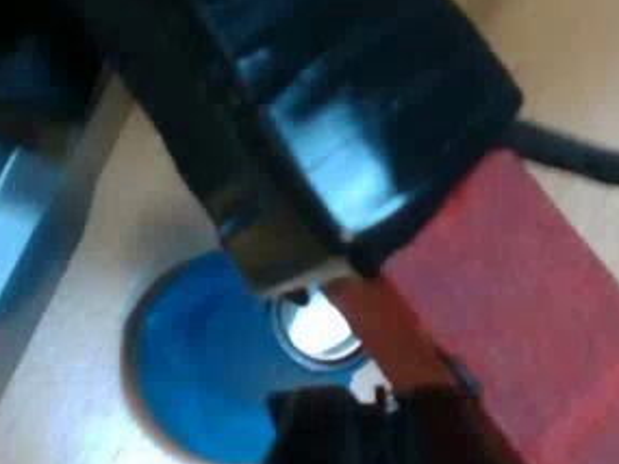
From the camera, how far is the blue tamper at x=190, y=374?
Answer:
28.5 cm
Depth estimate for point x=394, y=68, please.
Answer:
12.3 cm
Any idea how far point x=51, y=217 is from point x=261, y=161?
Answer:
14.4 cm
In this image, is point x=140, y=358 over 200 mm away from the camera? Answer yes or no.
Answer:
yes
